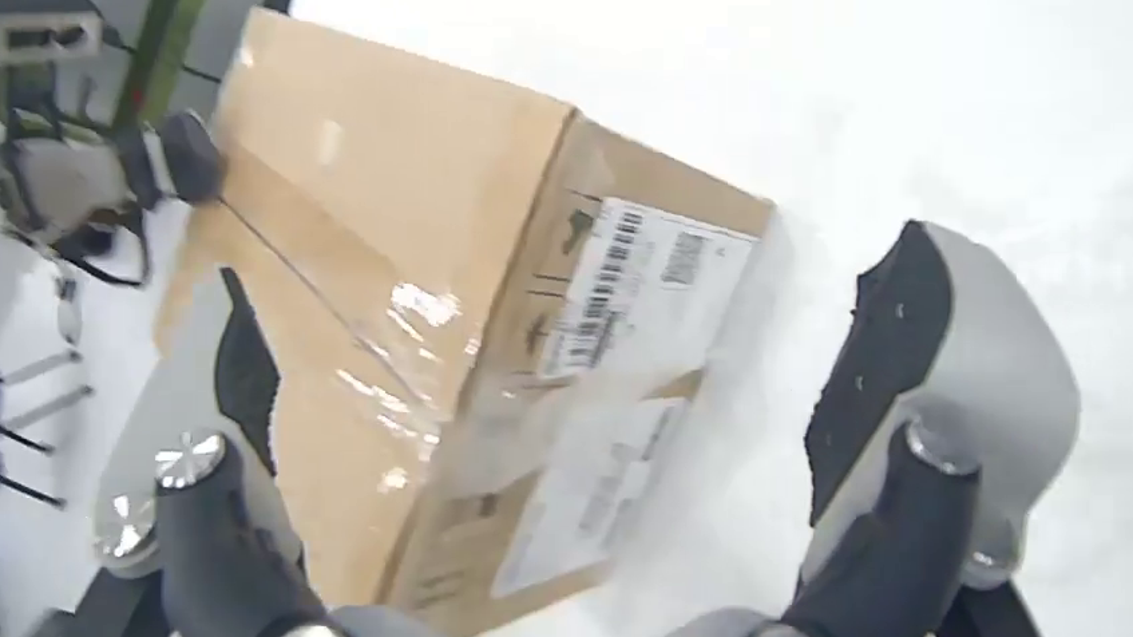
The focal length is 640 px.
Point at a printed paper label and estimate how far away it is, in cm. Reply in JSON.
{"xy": [656, 279], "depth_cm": 27.6}
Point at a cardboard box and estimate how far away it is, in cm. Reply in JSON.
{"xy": [488, 293], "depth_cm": 22.1}
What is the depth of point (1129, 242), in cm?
23.3
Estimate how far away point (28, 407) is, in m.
2.920
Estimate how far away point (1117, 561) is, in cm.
22.0
